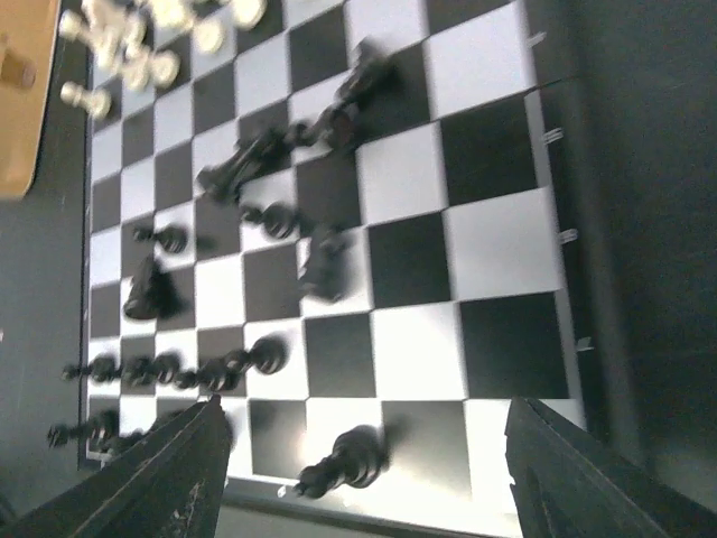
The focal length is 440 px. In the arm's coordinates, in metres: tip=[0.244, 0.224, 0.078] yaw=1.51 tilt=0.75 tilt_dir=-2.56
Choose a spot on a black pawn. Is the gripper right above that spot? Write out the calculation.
Black pawn: at (354, 464)
Where the gripper would land: (449, 391)
Error right in the image ~ -0.031 m
Error up in the image ~ -0.025 m
Image right, in the arm's axes = (cos(yaw), sin(yaw)) = (cos(1.51), sin(1.51)) = (0.061, 0.998)
Image up, in the arm's axes = (-sin(yaw), cos(yaw)) = (-0.998, 0.061)
Move = error right * image right + error up * image up = -0.031 * (0.061, 0.998) + (-0.025) * (-0.998, 0.061) = (0.023, -0.032) m
Goal = tip + move = (0.244, 0.224) + (0.023, -0.032) = (0.267, 0.192) m
Length of the move = sqrt(0.023**2 + (-0.032)**2) = 0.039 m
Lined up (within 0.02 m)? 0.039 >= 0.02, so no
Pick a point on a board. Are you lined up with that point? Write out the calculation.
Board: at (452, 324)
Where the gripper would land: (449, 391)
Error right in the image ~ 0.002 m
Error up in the image ~ 0.022 m
Image right, in the arm's axes = (cos(yaw), sin(yaw)) = (cos(1.51), sin(1.51)) = (0.061, 0.998)
Image up, in the arm's axes = (-sin(yaw), cos(yaw)) = (-0.998, 0.061)
Move = error right * image right + error up * image up = 0.002 * (0.061, 0.998) + 0.022 * (-0.998, 0.061) = (-0.022, 0.003) m
Goal = tip + move = (0.244, 0.224) + (-0.022, 0.003) = (0.222, 0.227) m
Length of the move = sqrt((-0.022)**2 + 0.003**2) = 0.022 m
Lined up (within 0.02 m)? 0.022 >= 0.02, so no
